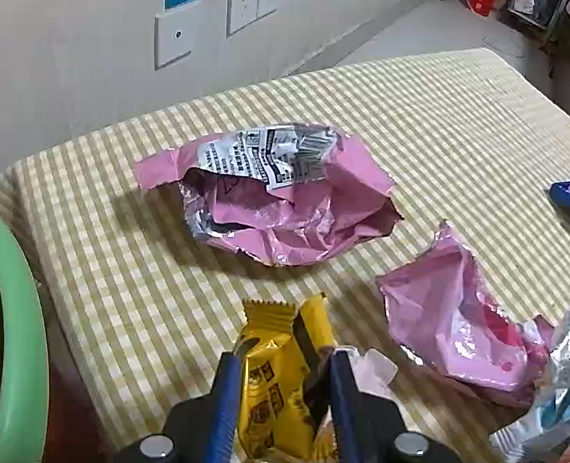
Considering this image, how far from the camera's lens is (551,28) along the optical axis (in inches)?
70.18

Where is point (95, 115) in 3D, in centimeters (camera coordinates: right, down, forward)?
(-26.7, -16.7, 54.7)

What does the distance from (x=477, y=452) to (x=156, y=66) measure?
0.638m

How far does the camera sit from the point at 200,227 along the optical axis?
214 mm

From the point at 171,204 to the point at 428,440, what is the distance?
0.686 ft

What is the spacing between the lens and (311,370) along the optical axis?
12.2 cm

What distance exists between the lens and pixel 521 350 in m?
0.177

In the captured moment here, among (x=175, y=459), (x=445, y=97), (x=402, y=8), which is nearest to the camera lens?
(x=175, y=459)

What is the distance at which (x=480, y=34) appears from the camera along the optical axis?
1.764 m

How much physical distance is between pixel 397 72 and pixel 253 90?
0.155 m

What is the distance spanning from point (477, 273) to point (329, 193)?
0.083 m

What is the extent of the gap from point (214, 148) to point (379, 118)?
6.98 inches

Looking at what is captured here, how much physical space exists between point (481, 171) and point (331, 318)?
195 millimetres

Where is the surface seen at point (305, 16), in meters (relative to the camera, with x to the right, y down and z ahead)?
(0.048, -0.522, 0.943)

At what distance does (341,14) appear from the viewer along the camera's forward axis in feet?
3.684

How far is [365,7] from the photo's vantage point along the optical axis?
1255 millimetres

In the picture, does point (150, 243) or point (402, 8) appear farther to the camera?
point (402, 8)

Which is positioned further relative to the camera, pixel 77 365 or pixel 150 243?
pixel 150 243

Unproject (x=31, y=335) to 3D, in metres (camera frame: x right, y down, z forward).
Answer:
(-0.112, 0.044, 0.160)

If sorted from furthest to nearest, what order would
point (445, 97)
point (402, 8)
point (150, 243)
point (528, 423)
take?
1. point (402, 8)
2. point (445, 97)
3. point (150, 243)
4. point (528, 423)

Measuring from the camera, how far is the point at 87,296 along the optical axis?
203 millimetres

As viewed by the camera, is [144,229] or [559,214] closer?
[144,229]

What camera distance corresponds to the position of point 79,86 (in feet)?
1.605
